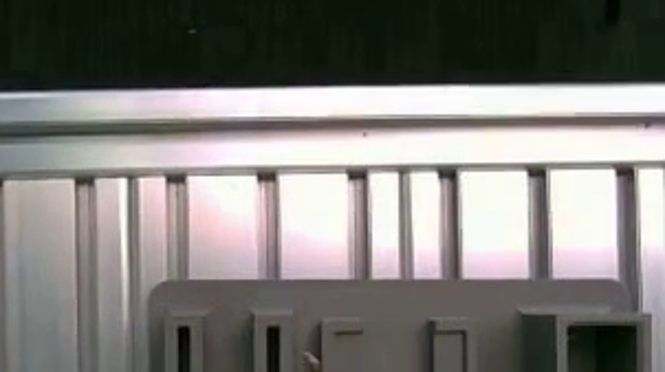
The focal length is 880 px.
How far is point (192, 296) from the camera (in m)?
0.374
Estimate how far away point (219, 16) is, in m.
1.190
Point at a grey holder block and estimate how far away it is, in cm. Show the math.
Location: (602, 337)
Edge pixels: (522, 353), (648, 353)
Span in pixels = 648 - 522 = 126 px
True span ≈ 4.9 cm
Depth = focal length × true span / span in pixels = 880 × 4.9 / 126 = 34.2 cm
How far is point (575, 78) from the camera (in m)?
1.197
